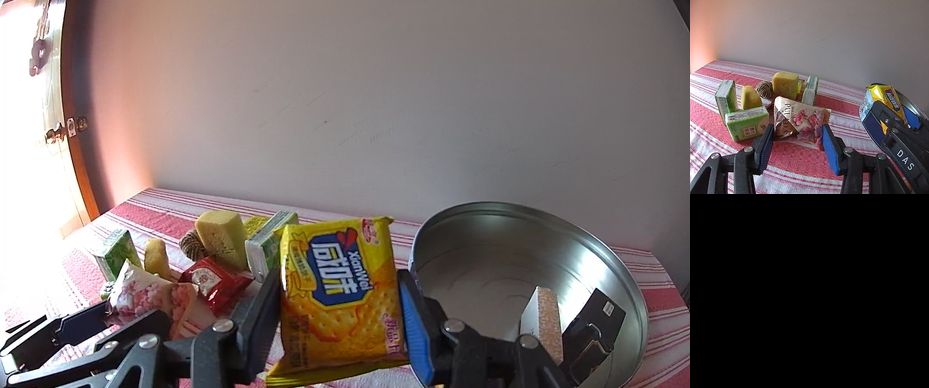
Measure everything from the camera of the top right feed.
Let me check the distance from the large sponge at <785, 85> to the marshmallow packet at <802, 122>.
16.2 cm
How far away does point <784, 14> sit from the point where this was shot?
31.2 cm
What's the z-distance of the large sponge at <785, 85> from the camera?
25.4 cm
